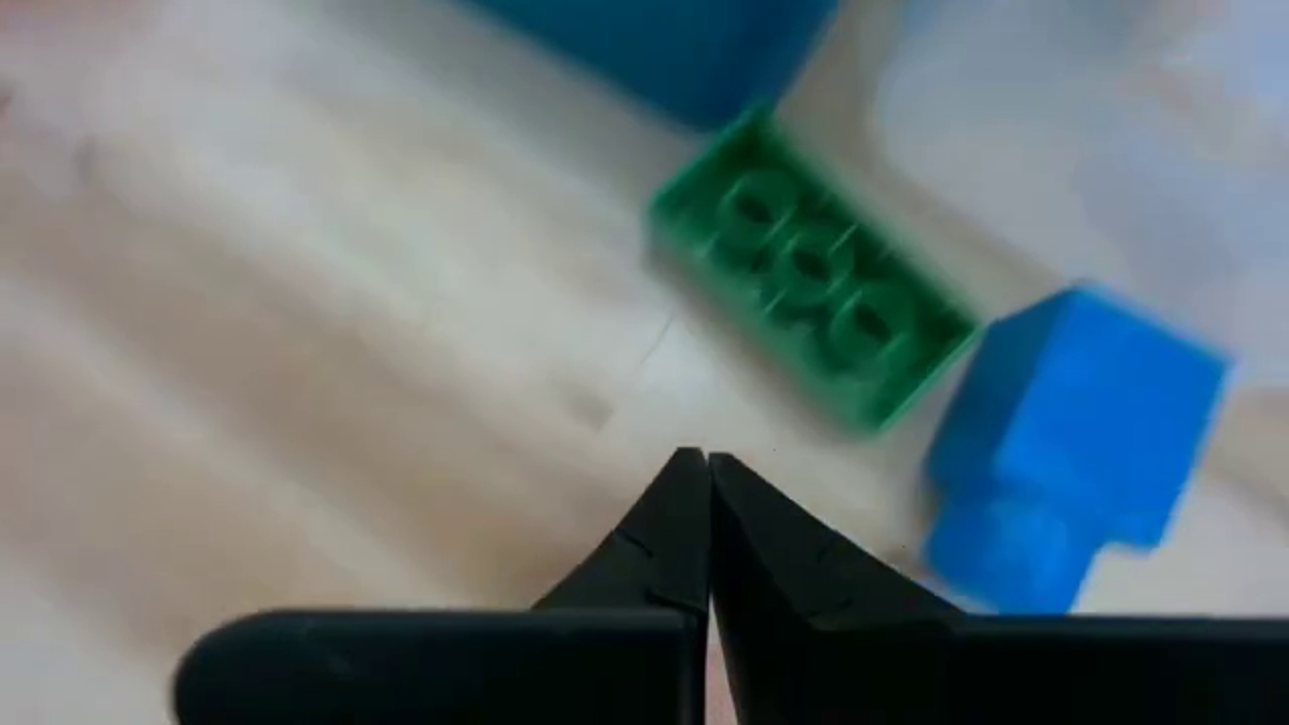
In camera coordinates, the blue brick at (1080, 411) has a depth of 11 cm.
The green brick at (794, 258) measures 3 cm across.
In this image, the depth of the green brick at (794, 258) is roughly 13 cm.
